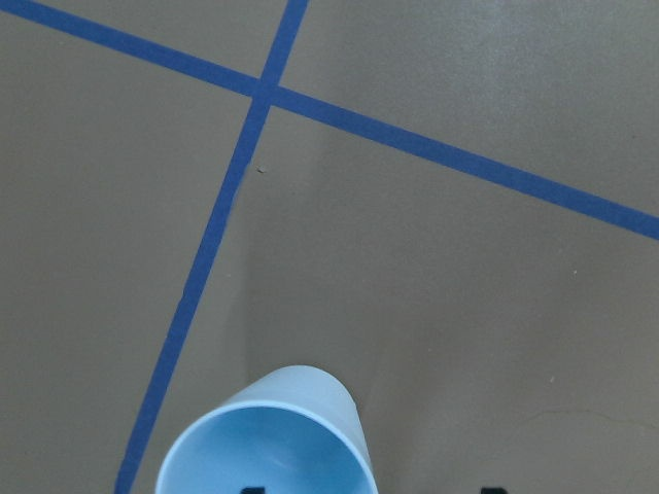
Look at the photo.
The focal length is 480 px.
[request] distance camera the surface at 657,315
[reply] Roughly 226 millimeters.
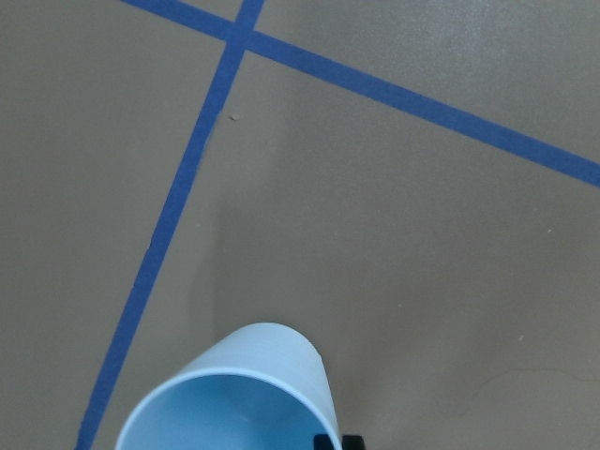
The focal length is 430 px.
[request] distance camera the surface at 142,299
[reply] Roughly 221 millimeters.
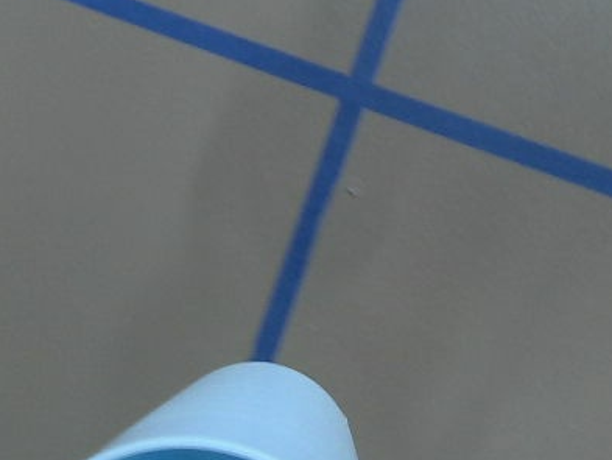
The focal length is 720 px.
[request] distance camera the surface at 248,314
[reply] Roughly 294 millimeters.
